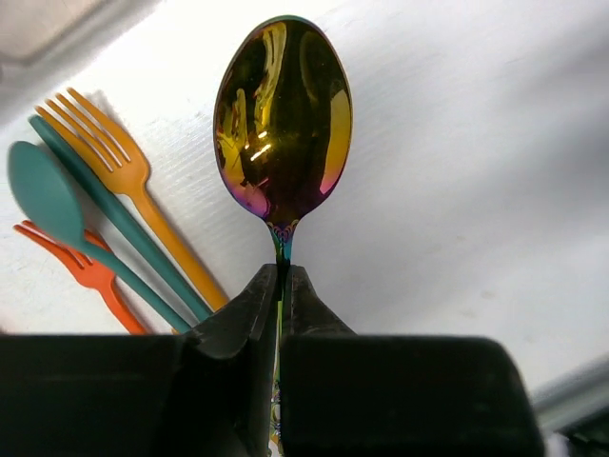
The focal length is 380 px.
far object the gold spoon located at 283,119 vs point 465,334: point 465,334
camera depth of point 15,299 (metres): 0.189
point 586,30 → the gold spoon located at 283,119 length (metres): 0.172
